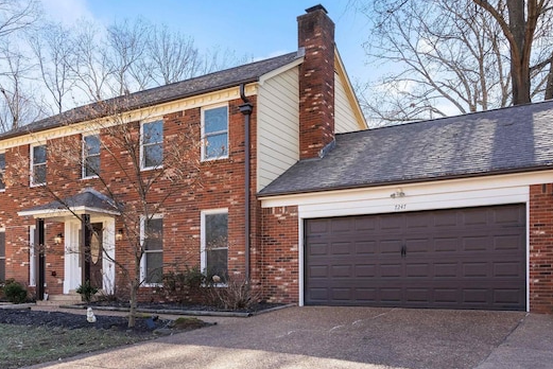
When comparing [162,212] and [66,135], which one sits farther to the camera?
[66,135]

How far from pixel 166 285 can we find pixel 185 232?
132 cm

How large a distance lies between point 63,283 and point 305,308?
7.41 metres

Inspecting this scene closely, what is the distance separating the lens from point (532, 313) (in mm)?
8504

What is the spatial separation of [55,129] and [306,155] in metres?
7.25

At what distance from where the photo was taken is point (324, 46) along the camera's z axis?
1339 centimetres

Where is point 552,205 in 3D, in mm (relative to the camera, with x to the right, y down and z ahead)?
(4713, 354, 8566)

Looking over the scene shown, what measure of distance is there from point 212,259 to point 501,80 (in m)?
15.7

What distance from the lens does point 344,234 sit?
10717 mm

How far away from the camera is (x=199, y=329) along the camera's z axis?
827cm

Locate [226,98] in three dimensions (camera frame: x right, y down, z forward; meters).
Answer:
(-1.17, -2.02, 11.81)

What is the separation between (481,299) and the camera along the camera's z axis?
9164mm

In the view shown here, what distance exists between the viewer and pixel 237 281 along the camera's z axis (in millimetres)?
11032

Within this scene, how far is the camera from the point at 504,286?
8977 millimetres

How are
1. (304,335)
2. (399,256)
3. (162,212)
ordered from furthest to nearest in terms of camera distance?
(162,212) > (399,256) > (304,335)

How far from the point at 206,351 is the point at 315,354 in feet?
4.69

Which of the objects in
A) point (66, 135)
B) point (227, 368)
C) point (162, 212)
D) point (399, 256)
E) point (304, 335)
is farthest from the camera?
point (66, 135)

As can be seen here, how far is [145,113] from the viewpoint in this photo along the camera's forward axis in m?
12.9

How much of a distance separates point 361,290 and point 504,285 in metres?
2.74

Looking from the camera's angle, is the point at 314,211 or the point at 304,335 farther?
the point at 314,211

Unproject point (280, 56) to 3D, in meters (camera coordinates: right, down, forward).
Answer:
(0.12, -3.74, 14.75)

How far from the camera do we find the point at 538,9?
16026 mm

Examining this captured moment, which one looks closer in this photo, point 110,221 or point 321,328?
point 321,328
